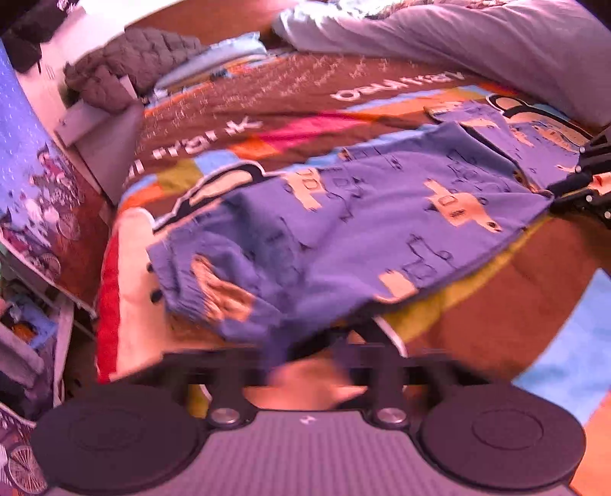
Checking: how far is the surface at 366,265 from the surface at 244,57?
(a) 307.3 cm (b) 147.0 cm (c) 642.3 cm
b

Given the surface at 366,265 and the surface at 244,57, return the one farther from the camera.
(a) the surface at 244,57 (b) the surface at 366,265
a

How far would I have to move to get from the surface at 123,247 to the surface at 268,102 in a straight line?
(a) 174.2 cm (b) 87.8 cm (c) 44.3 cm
c

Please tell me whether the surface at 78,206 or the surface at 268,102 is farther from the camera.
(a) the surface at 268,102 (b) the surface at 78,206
b

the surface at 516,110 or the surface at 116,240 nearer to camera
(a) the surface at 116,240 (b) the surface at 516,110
a

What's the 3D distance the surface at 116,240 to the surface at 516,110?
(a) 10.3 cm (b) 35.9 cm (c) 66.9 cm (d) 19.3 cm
c

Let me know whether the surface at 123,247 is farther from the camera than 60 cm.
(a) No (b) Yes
a

